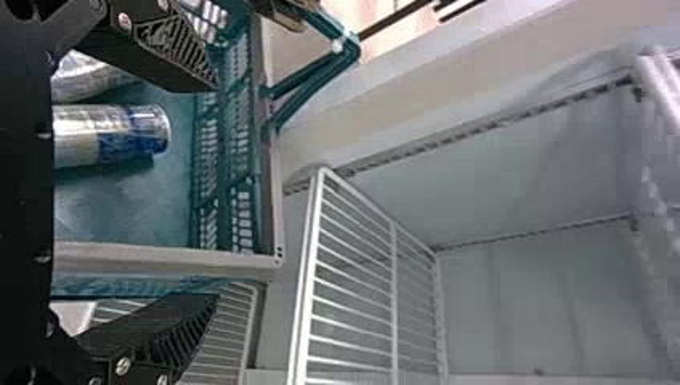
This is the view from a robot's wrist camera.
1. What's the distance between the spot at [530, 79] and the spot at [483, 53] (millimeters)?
48
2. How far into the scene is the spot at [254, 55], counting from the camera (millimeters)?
335
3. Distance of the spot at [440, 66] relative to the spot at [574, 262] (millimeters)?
400
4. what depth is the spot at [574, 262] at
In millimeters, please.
501
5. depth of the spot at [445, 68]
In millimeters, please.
271
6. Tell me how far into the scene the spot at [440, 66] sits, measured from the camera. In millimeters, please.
270
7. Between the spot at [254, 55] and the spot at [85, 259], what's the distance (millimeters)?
230
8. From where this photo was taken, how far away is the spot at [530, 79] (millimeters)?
273
